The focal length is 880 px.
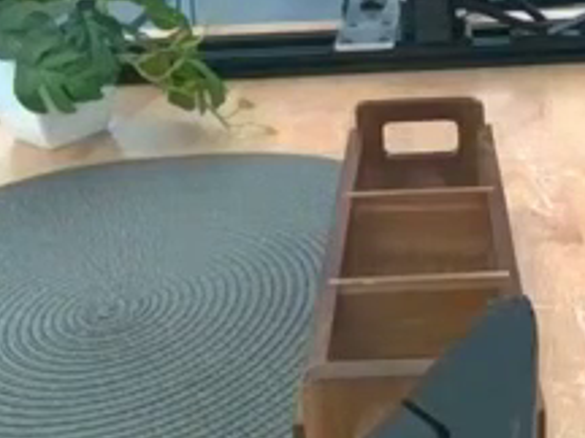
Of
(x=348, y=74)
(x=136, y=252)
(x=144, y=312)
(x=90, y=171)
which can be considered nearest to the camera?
(x=144, y=312)

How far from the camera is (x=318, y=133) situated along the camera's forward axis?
0.58 meters

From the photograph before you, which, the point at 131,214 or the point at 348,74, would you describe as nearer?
the point at 131,214

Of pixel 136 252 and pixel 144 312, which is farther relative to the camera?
pixel 136 252

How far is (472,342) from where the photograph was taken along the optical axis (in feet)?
0.29

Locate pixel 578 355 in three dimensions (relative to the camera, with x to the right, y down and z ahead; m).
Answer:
(0.114, 0.055, 0.341)

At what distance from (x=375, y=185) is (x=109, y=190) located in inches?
7.50

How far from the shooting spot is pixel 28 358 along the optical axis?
399mm

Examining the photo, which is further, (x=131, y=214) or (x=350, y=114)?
(x=350, y=114)

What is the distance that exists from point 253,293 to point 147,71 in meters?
0.26

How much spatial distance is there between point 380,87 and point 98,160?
0.20m

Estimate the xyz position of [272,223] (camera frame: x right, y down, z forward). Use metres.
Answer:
(-0.009, 0.002, 0.474)

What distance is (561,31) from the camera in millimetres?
682

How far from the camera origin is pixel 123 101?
670 mm

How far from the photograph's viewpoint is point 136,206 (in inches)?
20.11

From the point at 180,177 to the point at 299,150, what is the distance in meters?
0.07

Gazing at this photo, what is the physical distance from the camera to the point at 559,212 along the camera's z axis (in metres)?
0.44

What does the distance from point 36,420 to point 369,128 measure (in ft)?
0.65

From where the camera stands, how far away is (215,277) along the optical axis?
43.5 centimetres

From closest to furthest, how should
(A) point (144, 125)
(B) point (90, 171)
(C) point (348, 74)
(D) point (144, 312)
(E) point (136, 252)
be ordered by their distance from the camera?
1. (D) point (144, 312)
2. (E) point (136, 252)
3. (B) point (90, 171)
4. (A) point (144, 125)
5. (C) point (348, 74)

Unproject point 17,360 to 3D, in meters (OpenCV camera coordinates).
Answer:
(-0.110, 0.058, 0.398)

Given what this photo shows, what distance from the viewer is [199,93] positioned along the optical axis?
62.4cm

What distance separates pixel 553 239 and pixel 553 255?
1.5cm
